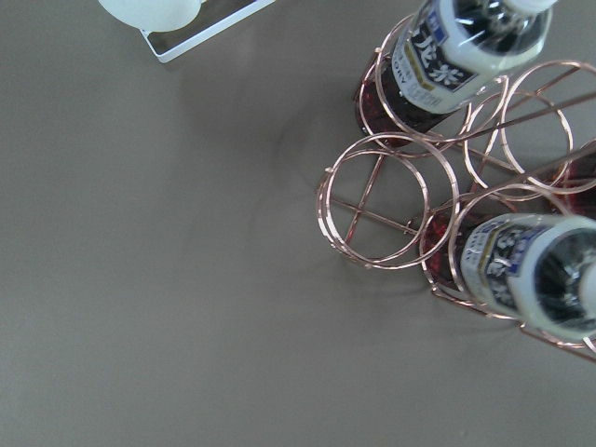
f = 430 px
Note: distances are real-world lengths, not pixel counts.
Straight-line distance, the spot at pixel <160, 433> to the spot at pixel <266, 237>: 185 millimetres.
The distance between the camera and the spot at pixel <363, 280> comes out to 361 millimetres.
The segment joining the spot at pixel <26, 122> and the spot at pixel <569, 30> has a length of 470 millimetres.
